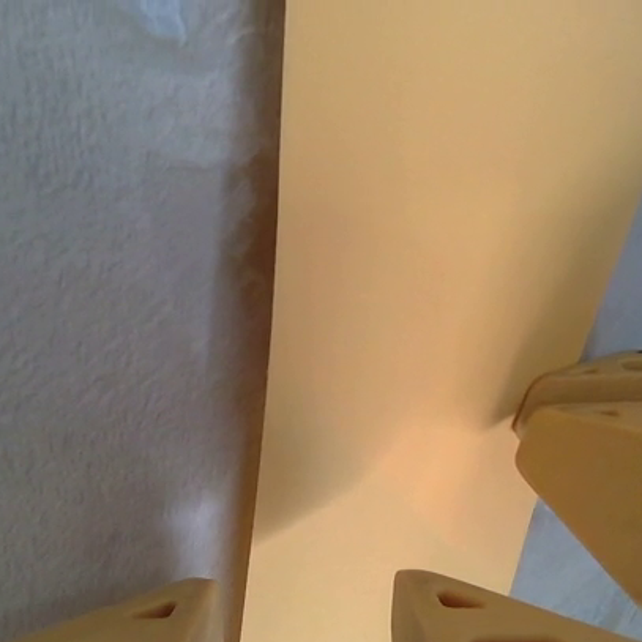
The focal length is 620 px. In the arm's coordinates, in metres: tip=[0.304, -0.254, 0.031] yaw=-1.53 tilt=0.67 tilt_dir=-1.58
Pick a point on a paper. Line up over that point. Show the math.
Paper: pixel (461, 284)
Going straight down, the gripper lands at: (247, 544)
Error right in the picture: about 0.047 m
Error up in the picture: about 0.037 m
Picture right, in the arm's axes = (cos(yaw), sin(yaw)) = (cos(-1.53), sin(-1.53)) = (0.041, -0.999)
Picture up, in the arm's axes = (-sin(yaw), cos(yaw)) = (0.999, 0.041)
Move = error right * picture right + error up * picture up = 0.047 * (0.041, -0.999) + 0.037 * (0.999, 0.041) = (0.039, -0.045) m
New position = tip + move = (0.304, -0.254) + (0.039, -0.045) = (0.343, -0.299) m
Length of the move = sqrt(0.039^2 + (-0.045)^2) = 0.060 m
Lined up to begin with (within 0.02 m)? 0.060 >= 0.02, so no
